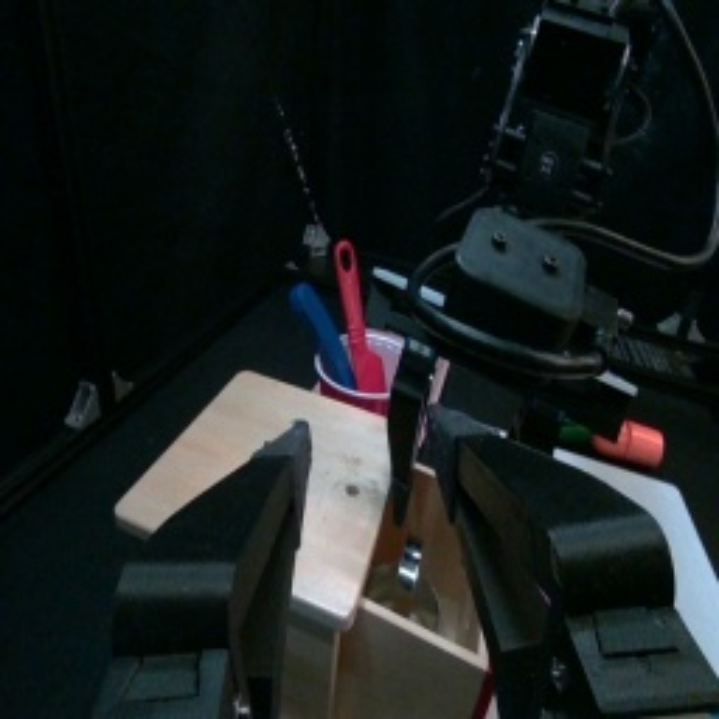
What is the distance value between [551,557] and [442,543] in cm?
27.4

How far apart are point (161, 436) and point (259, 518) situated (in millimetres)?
431

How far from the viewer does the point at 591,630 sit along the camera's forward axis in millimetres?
70

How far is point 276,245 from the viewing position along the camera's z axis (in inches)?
30.38

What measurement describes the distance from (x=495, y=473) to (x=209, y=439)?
247 mm

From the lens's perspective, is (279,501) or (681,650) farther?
(279,501)

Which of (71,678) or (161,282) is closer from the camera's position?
(71,678)

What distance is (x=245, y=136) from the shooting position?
2.089 ft

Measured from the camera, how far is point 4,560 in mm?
348

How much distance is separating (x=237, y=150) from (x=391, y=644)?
0.549 meters

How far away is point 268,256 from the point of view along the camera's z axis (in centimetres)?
75.0

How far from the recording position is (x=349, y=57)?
0.789 metres

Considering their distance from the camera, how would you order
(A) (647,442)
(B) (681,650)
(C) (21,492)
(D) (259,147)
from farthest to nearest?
(D) (259,147), (A) (647,442), (C) (21,492), (B) (681,650)

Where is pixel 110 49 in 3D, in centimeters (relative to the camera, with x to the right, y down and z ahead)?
(-24.0, -22.6, 41.8)

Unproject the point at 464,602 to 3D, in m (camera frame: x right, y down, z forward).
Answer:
(0.081, 0.138, 0.335)

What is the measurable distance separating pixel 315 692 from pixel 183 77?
50.4 centimetres

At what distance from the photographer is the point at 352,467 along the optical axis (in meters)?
0.299

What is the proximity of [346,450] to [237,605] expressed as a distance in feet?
0.780

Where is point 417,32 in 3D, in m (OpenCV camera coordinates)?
(0.099, -0.422, 0.747)

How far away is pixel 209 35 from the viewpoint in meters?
0.536

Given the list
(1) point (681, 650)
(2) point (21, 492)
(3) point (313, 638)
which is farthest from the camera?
(2) point (21, 492)

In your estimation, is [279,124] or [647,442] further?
[279,124]

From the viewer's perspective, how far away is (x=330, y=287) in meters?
0.788
